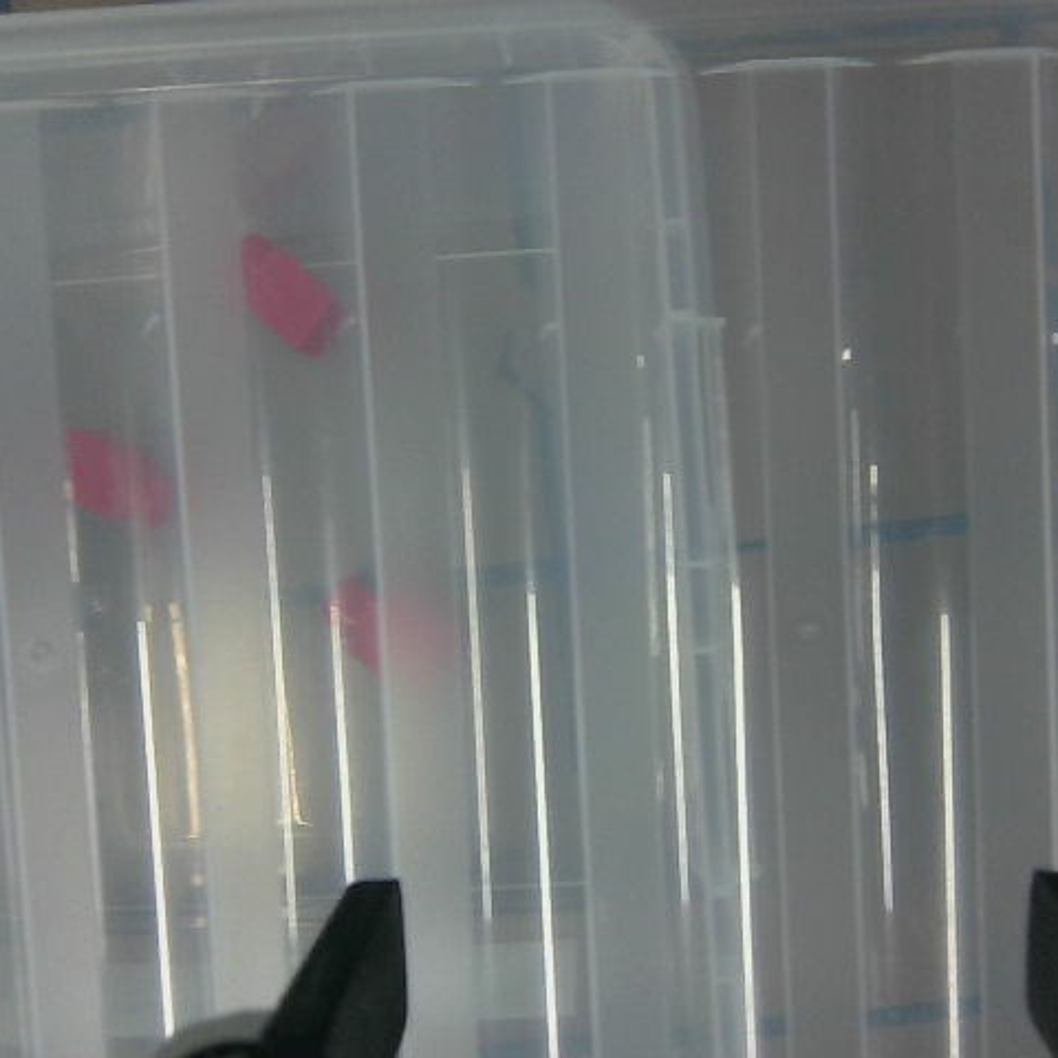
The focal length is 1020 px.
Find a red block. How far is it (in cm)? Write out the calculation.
Pixel: (289, 298)
Edge pixels: (243, 258), (331, 338)
Apparent size = √((331 − 243)² + (338 − 258)²) = 119 px
Physical size ≈ 3.6 cm
Distance from the camera = focal length × physical size ÷ apparent size = 1020 × 3.6 ÷ 119 = 30.9 cm
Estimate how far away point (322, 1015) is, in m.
0.111
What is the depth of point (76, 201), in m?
0.310
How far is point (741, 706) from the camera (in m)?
0.318
